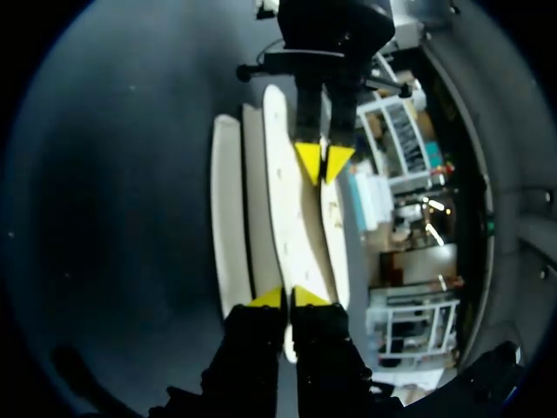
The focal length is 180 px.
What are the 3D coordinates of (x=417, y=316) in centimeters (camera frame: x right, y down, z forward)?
(229.8, 176.7, 231.3)

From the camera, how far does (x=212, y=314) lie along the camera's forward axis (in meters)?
0.112

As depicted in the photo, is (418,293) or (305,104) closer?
(305,104)

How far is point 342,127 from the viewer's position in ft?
0.442

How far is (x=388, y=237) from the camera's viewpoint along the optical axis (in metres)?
4.294

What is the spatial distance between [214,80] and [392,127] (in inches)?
108.59

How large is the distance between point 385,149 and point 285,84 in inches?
106.69

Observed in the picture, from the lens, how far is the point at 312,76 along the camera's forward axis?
4.51 inches

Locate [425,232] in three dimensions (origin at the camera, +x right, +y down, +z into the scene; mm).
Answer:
(3413, 406, 3647)

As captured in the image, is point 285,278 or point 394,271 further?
point 394,271

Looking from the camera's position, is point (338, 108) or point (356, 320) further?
point (356, 320)

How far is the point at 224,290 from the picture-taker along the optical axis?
12.1 centimetres

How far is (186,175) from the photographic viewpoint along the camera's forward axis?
116 mm

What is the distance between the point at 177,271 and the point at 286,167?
103 millimetres

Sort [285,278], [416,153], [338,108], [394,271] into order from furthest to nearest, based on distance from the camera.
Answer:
[394,271] → [416,153] → [338,108] → [285,278]

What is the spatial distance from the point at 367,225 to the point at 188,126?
169.3 centimetres

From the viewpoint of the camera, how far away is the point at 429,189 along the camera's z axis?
7.877ft

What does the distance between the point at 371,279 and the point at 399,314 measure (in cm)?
120.7

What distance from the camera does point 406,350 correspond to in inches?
97.88

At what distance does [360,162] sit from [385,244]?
2787 mm

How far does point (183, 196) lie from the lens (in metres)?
0.112

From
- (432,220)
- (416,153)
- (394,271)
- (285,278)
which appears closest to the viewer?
(285,278)

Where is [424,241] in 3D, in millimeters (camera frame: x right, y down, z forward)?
(3436, 630, 3689)
